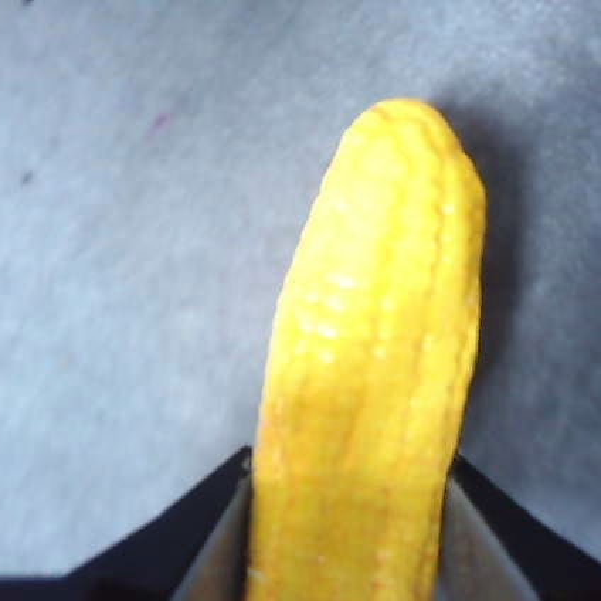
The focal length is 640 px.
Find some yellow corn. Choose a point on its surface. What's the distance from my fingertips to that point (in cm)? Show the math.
Where the fingertips would meet: at (351, 461), depth ~ 13.4 cm
Yellow corn: at (376, 319), depth ~ 10.9 cm
Forward = object depth - fingertip depth = 10.9 - 13.4 = -2.5 cm
Right of the fingertips ~ 0.4 cm
Down from the fingertips ~ -2.9 cm
Distance = sqrt(forward**2 + right**2 + down**2) = sqrt((-2.5)**2 + 0.4**2 + (-2.9)**2) = 3.8 cm
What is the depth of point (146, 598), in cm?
8.2
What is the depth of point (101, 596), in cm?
7.0
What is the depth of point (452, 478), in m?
0.116
